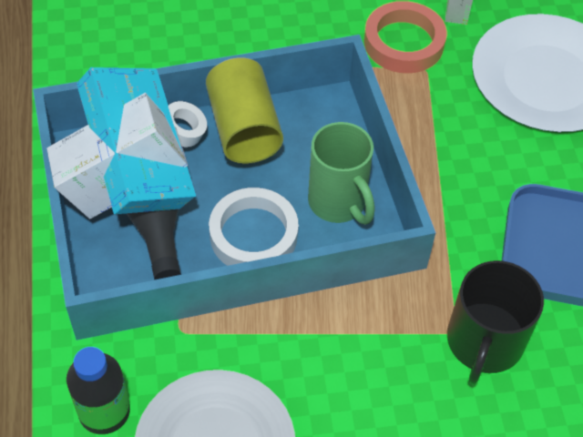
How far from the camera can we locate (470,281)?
44.28 inches

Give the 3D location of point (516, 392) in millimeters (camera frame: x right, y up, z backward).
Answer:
(239, -186, -1129)

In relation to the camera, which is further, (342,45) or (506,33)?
(506,33)

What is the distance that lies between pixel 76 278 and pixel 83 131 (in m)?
0.16

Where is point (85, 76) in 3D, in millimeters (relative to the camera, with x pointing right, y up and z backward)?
(-226, 156, -1163)

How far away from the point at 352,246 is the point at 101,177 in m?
0.28

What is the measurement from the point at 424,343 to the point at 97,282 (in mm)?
369

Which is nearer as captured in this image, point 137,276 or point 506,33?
point 137,276

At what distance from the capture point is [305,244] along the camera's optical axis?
122.2 cm

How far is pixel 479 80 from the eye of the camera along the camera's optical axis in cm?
134.9

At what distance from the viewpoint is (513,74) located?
137.4 centimetres

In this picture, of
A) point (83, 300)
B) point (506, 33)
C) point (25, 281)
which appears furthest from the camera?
point (25, 281)

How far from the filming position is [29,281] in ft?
7.42

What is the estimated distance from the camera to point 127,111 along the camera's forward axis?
1.15 meters

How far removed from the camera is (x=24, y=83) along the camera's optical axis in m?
2.57

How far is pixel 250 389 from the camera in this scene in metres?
1.11

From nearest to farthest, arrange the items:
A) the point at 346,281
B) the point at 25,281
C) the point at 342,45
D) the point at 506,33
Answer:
the point at 346,281, the point at 342,45, the point at 506,33, the point at 25,281

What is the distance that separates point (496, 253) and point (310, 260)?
237 millimetres

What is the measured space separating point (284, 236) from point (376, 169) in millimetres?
161

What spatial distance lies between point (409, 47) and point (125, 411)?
62.1 centimetres

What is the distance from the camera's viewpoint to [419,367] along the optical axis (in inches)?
44.97

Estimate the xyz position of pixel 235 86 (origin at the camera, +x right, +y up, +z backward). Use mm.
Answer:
(-65, 153, -1223)

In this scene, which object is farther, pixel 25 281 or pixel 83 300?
pixel 25 281
